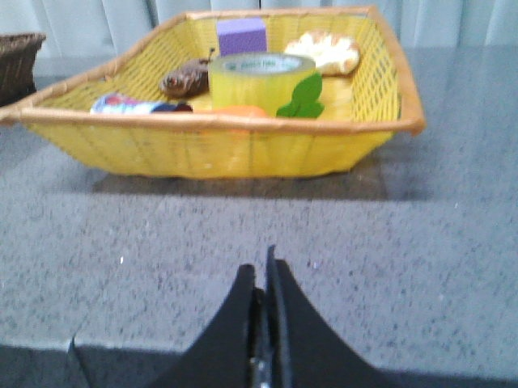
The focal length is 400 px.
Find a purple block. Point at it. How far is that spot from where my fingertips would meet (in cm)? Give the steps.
Where the fingertips would meet: pixel (266, 293), depth ≈ 11.7 cm
Purple block: pixel (242, 35), depth ≈ 49.0 cm
Ahead = object depth - fingertip depth = 49.0 - 11.7 = 37.3 cm
Right of the fingertips ≈ -2.0 cm
Down from the fingertips ≈ -21.4 cm
Straight-line distance = √(ahead² + right² + down²) = √(37.3² + (-2.0)² + (-21.4)²) = 43.0 cm
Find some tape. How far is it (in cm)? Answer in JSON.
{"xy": [261, 82], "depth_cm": 36.4}
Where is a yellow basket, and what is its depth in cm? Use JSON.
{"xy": [227, 149], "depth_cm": 27.6}
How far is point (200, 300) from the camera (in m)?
0.210
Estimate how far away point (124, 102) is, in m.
0.325
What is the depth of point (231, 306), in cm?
8.8
